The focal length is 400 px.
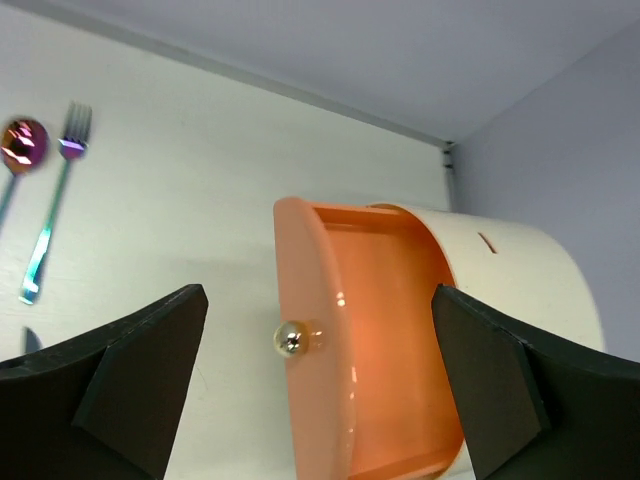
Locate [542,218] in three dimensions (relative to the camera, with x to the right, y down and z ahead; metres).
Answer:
(0.330, -0.029, 0.572)

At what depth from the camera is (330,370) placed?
21.0 cm

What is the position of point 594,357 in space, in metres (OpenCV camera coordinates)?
(0.054, 0.023, 0.076)

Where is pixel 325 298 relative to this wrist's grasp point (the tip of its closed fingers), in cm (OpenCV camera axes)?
(0.5, 1.2, 6.7)

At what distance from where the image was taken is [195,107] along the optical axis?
49.3cm

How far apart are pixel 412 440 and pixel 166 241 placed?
307 millimetres

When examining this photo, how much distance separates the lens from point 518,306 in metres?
0.27

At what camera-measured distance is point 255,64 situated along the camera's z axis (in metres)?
0.55

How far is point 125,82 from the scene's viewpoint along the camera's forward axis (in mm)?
460

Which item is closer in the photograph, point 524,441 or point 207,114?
point 524,441

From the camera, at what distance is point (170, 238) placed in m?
0.43

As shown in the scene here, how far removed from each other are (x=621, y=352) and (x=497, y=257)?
1.004 feet

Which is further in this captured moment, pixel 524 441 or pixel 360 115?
pixel 360 115

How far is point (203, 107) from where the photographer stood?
498 millimetres

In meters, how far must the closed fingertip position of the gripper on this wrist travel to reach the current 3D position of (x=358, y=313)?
0.16

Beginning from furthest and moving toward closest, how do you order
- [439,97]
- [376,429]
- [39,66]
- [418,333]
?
[439,97], [39,66], [418,333], [376,429]

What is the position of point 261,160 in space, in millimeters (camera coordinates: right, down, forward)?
(-72, -101, 514)

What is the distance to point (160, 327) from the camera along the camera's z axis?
108mm

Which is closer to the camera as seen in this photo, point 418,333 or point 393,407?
point 393,407

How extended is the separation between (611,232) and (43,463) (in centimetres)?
59.5

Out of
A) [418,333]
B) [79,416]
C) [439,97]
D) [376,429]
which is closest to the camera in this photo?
[79,416]

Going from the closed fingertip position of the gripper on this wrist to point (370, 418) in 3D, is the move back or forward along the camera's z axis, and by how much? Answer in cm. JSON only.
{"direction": "forward", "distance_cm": 12.7}

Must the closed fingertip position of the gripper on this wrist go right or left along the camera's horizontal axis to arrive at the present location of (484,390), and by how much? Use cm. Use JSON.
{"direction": "right", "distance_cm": 4.4}

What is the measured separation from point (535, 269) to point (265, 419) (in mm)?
300

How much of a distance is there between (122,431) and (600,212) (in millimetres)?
590

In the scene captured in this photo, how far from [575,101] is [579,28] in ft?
0.31

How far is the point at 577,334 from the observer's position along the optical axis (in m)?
0.30
